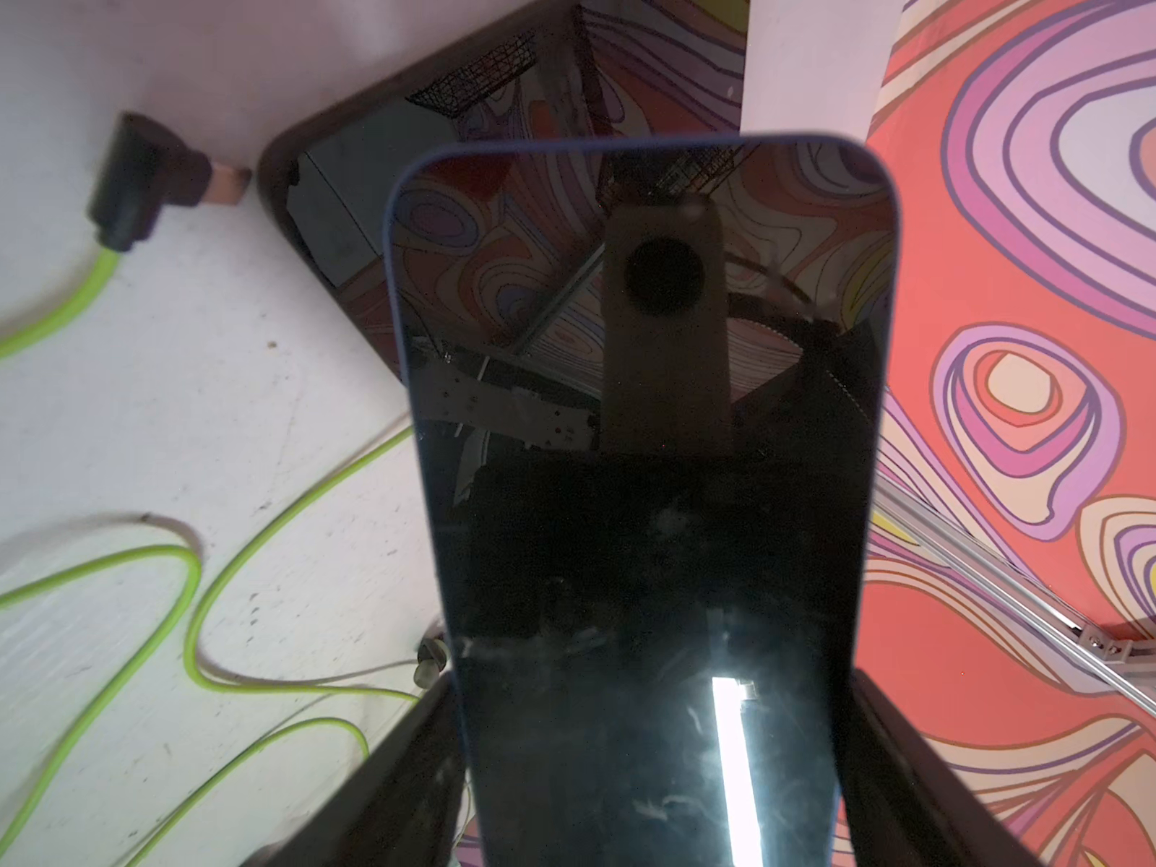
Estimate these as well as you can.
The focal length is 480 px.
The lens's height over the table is 11 cm.
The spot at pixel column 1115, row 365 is 21 cm above the table.
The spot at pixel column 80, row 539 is 0 cm above the table.
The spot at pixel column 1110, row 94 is 11 cm above the table.
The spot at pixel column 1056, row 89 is 8 cm above the table.
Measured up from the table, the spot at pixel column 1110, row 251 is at 16 cm.
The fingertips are 11 cm off the table.
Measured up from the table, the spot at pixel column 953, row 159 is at 5 cm.
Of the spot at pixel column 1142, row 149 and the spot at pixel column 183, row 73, the spot at pixel column 1142, row 149 is higher.
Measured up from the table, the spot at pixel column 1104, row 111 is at 11 cm.
